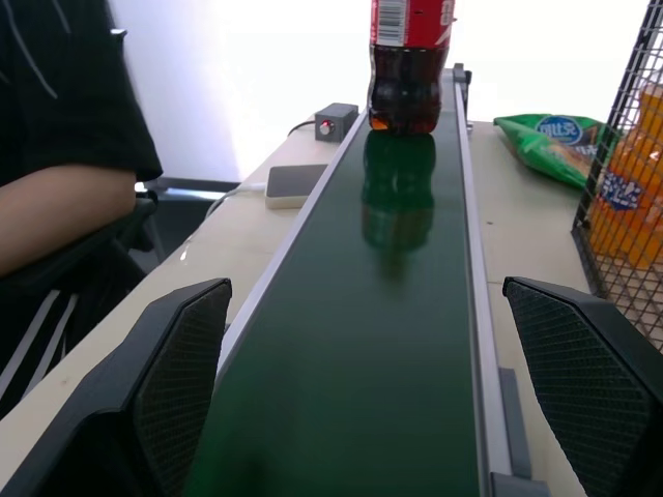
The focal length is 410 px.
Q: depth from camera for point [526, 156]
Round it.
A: 38 centimetres
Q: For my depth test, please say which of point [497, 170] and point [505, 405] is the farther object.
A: point [497, 170]
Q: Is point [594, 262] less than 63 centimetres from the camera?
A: yep
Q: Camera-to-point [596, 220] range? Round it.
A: 30 centimetres
